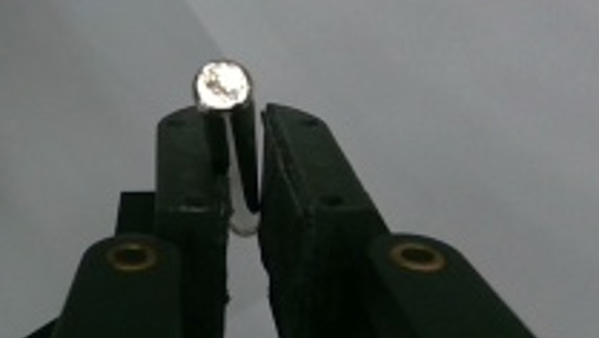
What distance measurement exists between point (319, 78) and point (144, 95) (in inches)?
2.13

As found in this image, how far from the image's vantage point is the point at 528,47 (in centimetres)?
21.3

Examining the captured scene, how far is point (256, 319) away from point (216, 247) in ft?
0.30

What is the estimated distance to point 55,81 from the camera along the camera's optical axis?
0.18 meters

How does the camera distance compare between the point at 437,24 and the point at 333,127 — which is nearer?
the point at 333,127

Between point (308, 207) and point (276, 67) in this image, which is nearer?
point (308, 207)

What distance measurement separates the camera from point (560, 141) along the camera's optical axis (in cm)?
20.2

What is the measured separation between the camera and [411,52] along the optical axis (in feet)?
0.67

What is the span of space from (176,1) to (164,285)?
148mm

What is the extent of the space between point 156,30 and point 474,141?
102 mm

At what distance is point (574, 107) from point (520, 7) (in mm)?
38

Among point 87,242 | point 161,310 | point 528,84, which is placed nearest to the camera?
point 161,310

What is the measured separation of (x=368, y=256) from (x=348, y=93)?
4.86 inches

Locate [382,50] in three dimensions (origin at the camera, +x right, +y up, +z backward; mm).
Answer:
(26, 38, -203)

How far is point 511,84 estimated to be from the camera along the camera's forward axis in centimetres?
20.6

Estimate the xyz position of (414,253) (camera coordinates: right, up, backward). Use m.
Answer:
(0.013, -0.010, -0.078)

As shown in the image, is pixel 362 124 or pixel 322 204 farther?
pixel 362 124

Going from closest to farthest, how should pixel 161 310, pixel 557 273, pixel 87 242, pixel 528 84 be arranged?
pixel 161 310, pixel 87 242, pixel 557 273, pixel 528 84

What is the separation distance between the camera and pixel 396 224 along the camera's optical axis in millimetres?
182

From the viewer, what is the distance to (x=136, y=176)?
17.2 cm

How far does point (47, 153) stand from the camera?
169 mm

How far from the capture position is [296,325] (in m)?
0.08

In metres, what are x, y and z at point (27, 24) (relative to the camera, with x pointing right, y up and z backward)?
(-0.085, 0.046, -0.182)
